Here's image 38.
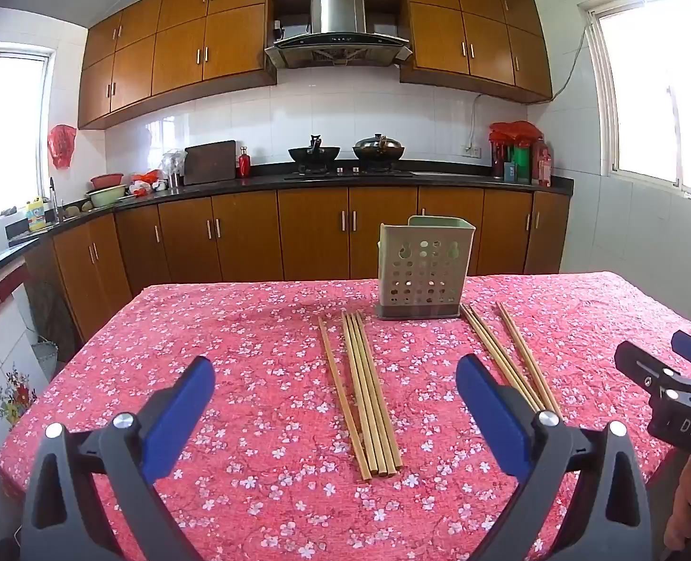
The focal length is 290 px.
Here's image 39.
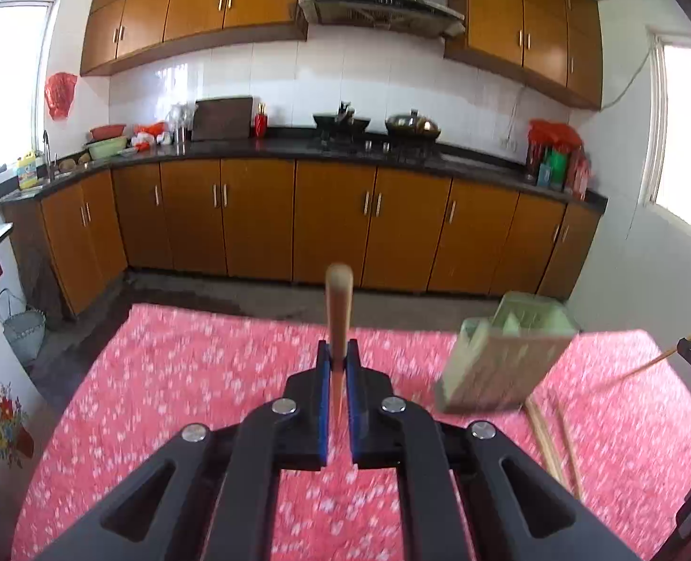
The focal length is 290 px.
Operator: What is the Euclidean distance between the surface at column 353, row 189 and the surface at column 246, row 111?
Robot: 91.9 centimetres
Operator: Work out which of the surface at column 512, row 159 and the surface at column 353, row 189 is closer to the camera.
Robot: the surface at column 353, row 189
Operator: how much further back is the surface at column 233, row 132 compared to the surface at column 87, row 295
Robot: 43.4 centimetres
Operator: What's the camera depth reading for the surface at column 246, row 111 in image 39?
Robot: 149.9 centimetres
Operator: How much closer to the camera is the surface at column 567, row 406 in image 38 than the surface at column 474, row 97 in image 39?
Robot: 126.0 centimetres
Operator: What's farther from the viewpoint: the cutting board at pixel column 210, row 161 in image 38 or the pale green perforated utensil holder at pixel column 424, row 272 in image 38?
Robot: the cutting board
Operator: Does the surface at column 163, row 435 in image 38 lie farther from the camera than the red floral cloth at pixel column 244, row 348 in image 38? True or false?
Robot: false
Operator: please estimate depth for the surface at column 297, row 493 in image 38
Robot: 17.3 centimetres
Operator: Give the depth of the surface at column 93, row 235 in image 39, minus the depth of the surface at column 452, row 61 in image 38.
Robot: -20.7 centimetres
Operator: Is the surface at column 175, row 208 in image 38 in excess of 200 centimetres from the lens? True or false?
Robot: false
